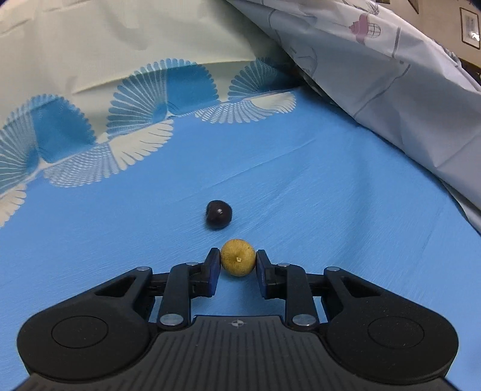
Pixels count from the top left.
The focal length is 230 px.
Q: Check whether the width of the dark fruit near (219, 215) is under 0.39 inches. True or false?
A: False.
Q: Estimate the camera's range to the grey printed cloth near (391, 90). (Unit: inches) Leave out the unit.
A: 10.7
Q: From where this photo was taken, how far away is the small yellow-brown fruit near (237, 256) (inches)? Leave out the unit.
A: 5.2
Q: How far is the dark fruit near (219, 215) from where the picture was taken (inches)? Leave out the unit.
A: 7.4
